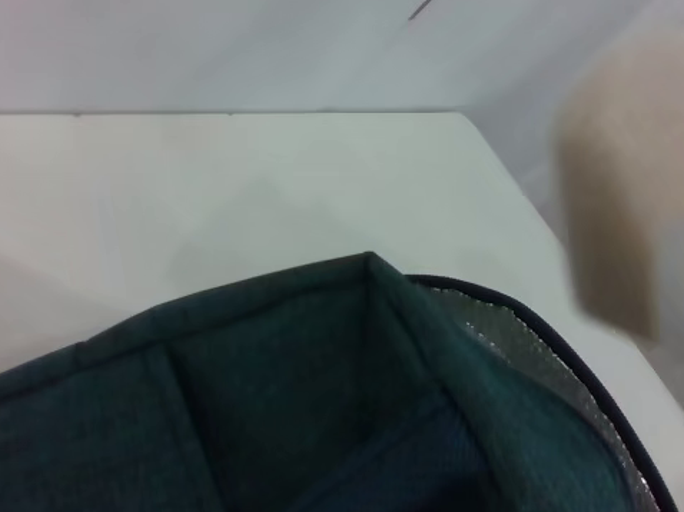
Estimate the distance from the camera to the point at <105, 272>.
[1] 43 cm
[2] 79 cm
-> [1] 43 cm
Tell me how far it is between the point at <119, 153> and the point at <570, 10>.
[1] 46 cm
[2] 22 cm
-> [1] 46 cm
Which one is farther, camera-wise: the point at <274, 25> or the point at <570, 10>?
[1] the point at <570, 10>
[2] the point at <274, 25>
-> [1] the point at <570, 10>
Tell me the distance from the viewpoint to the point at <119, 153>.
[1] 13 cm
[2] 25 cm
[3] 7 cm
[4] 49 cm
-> [4] 49 cm
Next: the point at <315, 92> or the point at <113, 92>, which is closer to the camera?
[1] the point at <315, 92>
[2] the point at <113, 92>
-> [2] the point at <113, 92>
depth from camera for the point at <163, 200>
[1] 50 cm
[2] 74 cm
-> [1] 50 cm
